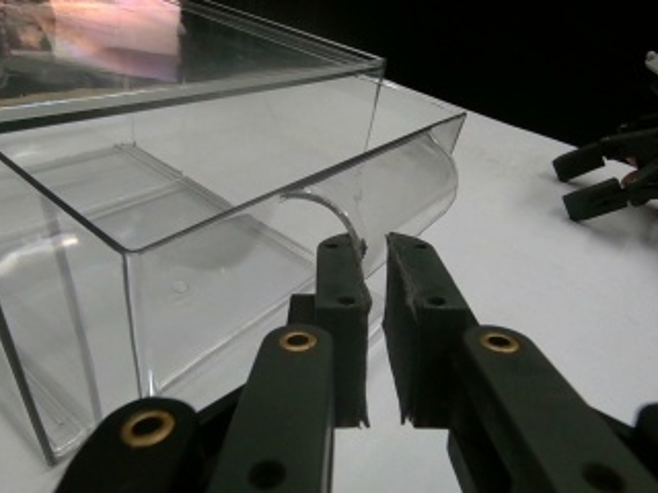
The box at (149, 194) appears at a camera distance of 277 millimeters.
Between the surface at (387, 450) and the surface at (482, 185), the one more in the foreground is the surface at (387, 450).
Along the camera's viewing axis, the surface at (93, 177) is 281 millimeters out.
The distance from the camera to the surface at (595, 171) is 450 millimeters.
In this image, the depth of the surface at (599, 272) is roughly 301 millimeters.
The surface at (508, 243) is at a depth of 312 millimeters.
